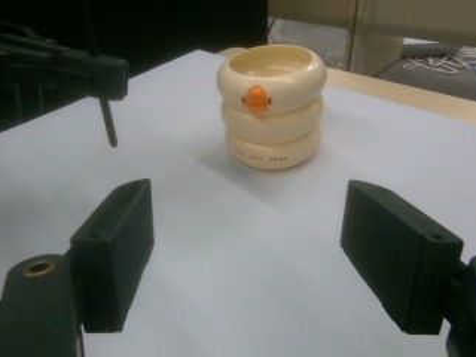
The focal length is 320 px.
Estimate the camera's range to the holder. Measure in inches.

roughly 11in

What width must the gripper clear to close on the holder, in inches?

roughly 4in

